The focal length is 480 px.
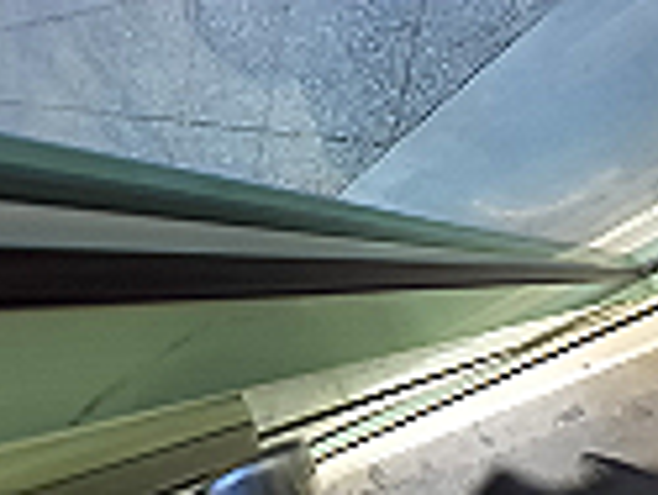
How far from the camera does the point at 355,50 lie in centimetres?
109.2

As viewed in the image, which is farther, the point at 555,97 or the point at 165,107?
the point at 165,107

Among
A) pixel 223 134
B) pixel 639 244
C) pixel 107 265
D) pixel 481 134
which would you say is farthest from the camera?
pixel 223 134

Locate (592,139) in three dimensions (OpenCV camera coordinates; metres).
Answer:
(0.511, -0.210, 0.884)

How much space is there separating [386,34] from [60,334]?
1052mm

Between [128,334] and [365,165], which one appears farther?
[365,165]

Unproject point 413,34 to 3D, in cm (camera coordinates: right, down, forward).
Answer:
(18.3, -46.4, 101.8)

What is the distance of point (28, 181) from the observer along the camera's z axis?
14.1cm

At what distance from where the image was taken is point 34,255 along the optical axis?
132mm

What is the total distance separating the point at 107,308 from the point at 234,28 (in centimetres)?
127.1

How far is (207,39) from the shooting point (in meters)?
1.308

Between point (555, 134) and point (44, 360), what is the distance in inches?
38.35

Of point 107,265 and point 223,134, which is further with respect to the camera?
point 223,134

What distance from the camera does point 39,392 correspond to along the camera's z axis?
6.10 inches

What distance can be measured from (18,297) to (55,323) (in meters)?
0.014

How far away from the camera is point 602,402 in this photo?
84.1 cm

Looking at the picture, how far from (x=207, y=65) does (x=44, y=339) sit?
1320 mm

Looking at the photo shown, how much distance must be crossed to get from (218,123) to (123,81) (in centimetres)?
40.9

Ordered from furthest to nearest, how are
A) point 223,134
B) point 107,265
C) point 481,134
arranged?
point 223,134 > point 481,134 > point 107,265

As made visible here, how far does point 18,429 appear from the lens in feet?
0.521

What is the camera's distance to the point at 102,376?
0.545 ft

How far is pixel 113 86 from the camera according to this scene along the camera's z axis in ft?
5.131

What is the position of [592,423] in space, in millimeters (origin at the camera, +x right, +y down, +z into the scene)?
(493, 331, 852)
